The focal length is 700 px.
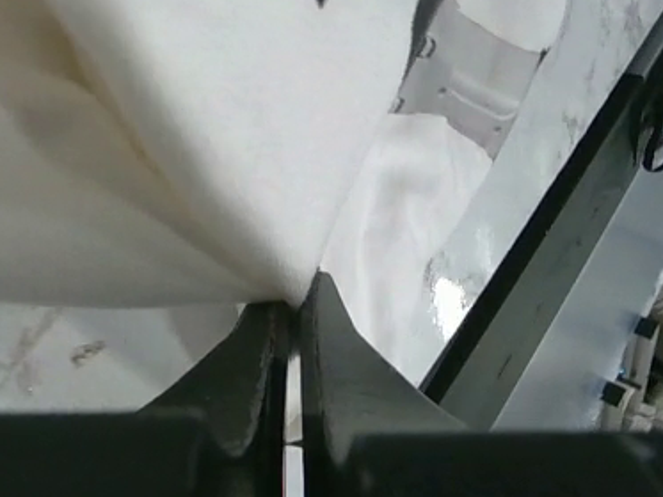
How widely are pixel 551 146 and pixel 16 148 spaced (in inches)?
14.33

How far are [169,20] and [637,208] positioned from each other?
0.66m

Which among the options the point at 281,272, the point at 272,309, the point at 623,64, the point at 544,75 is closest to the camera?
the point at 272,309

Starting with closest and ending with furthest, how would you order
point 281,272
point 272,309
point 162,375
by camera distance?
point 272,309 → point 281,272 → point 162,375

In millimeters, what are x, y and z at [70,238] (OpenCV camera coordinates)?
(-54, -2, 141)

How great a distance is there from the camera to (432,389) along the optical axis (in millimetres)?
421

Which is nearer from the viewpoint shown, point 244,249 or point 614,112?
point 244,249

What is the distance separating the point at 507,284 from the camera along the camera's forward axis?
473 mm

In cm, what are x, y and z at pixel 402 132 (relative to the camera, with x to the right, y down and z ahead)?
(2.4, -3.9, 23.2)

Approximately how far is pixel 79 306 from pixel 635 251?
0.72m

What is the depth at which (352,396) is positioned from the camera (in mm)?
82

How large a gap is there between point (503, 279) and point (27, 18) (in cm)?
39.1

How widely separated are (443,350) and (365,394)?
337 mm

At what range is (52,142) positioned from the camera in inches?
5.27

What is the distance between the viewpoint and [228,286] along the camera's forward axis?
0.14 m

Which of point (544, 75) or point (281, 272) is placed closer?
point (281, 272)

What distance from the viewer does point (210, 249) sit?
0.463ft

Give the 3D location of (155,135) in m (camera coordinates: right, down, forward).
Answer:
(-0.033, -0.021, 0.129)

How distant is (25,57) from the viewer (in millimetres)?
127

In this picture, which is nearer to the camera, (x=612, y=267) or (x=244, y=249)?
(x=244, y=249)

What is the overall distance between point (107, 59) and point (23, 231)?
0.133 ft

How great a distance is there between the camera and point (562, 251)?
20.71 inches

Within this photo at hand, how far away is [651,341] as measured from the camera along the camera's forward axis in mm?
975
